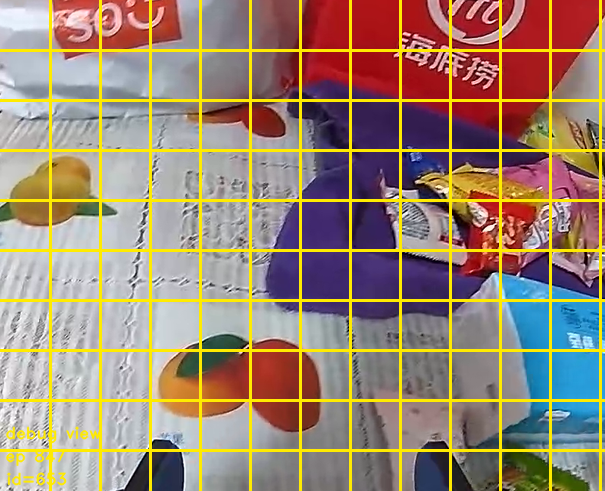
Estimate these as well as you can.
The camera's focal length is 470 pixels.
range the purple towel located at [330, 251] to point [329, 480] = 119mm
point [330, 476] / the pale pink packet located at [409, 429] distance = 47mm
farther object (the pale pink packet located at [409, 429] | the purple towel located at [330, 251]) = The purple towel
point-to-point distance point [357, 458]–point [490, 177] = 216mm
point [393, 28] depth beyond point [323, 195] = 80mm
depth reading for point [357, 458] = 214mm
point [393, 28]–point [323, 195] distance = 184mm
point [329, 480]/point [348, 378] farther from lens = Point [348, 378]
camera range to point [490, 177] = 318mm
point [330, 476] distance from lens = 204mm
